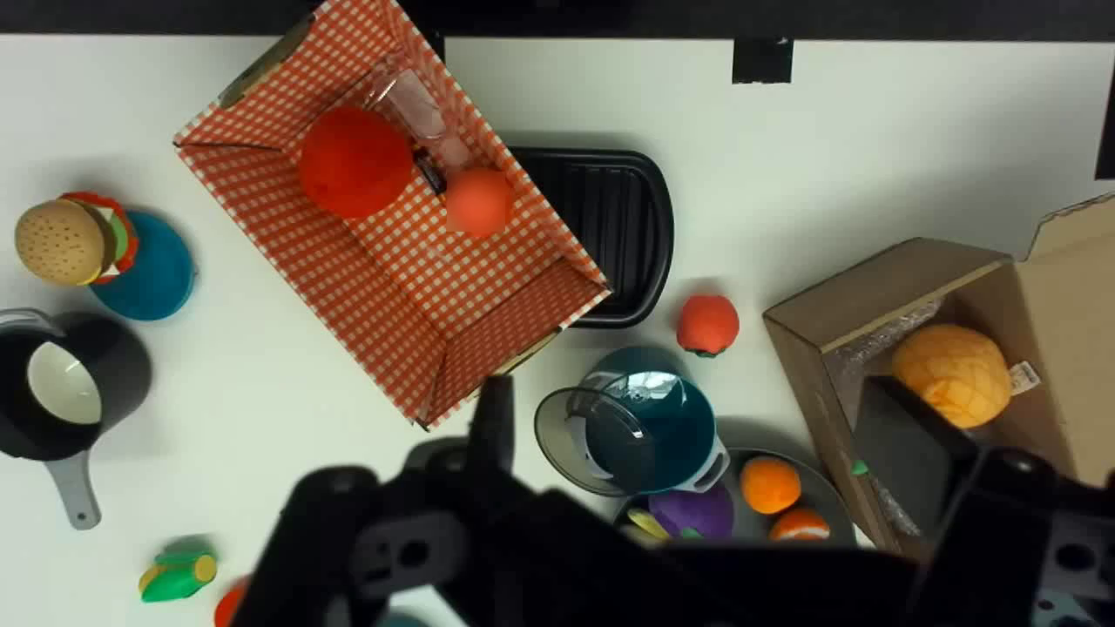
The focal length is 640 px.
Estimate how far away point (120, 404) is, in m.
0.555
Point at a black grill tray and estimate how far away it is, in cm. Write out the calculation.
Pixel: (623, 235)
Opposite edges: (582, 149), (642, 321)
Size in pixels = √((642 - 582)² + (321 - 149)²) = 182 px
Actual size ≈ 15.7 cm
Depth = focal length × actual size / size in pixels = 640 × 15.7 / 182 = 55.2 cm
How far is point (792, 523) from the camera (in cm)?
59.0
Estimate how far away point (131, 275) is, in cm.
56.9
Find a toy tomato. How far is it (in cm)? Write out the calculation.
Pixel: (708, 325)
Opposite edges: (675, 321), (739, 321)
Size in pixels = 739 - 675 = 64 px
Actual size ≈ 5.5 cm
Depth = focal length × actual size / size in pixels = 640 × 5.5 / 64 = 55.0 cm
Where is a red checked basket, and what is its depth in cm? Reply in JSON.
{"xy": [409, 287], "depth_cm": 54.5}
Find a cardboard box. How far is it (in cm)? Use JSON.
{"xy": [888, 287], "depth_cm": 51.0}
